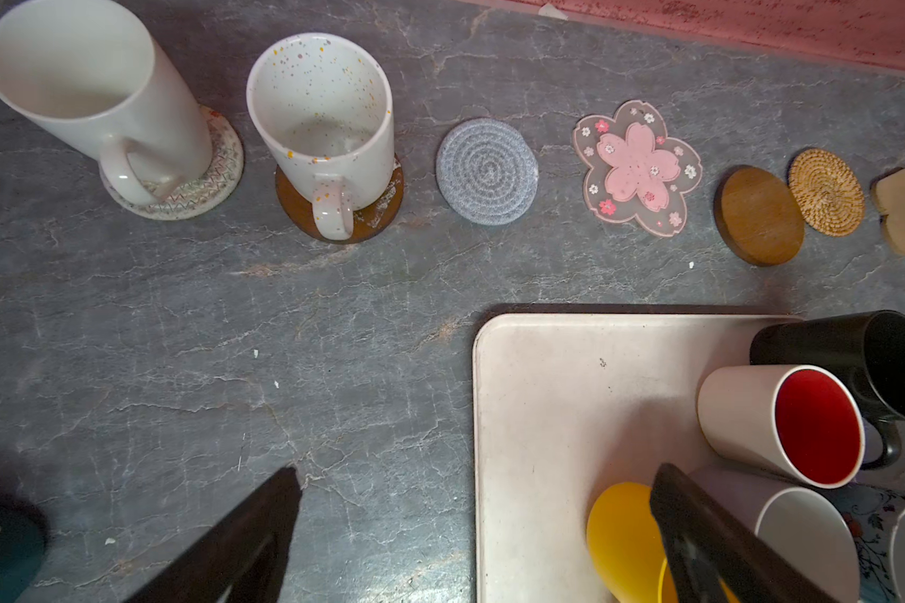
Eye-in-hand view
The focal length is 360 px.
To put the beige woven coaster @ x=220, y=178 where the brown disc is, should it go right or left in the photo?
right
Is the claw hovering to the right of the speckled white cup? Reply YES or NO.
YES.
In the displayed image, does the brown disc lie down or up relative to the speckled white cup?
down
